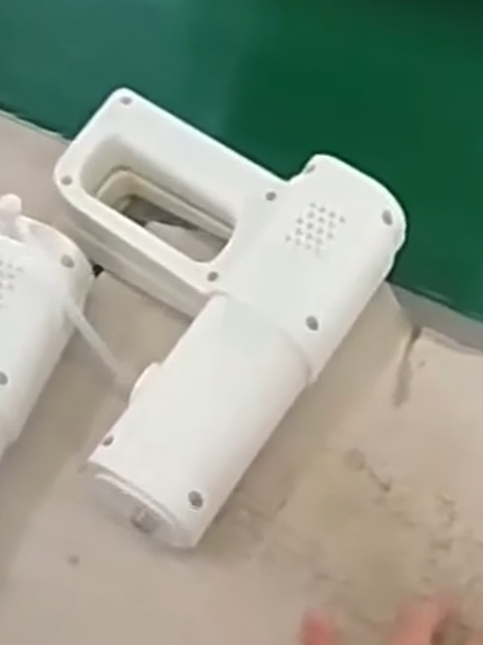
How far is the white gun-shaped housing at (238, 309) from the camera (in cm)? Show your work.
Endpoints: (373, 177), (133, 524)
True size ≈ 22.4 cm
Size in pixels = √((373 - 133)² + (524 - 177)²) = 422 px
Focal length ≈ 1020 px
Depth = focal length · true size / size in pixels = 1020 · 22.4 / 422 = 54.1 cm
